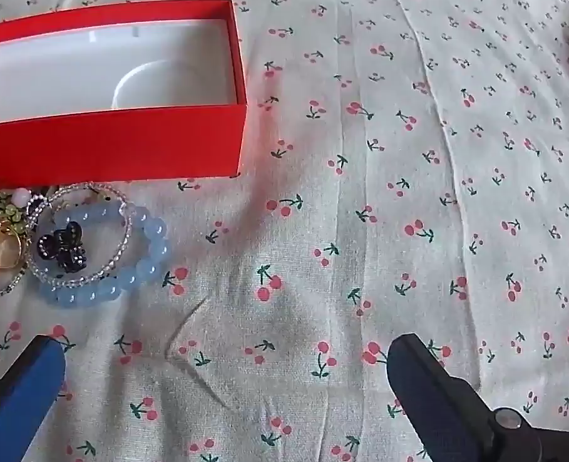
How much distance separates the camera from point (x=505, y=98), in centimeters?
Approx. 28.1 cm.

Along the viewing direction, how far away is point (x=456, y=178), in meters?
Approx. 0.234 m.

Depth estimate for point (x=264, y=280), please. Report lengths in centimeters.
Approx. 18.9 cm.

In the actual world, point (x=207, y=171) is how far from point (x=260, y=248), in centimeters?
Approx. 5.2 cm.

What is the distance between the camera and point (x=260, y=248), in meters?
Approx. 0.195 m.

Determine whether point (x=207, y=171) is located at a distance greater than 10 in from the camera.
No.

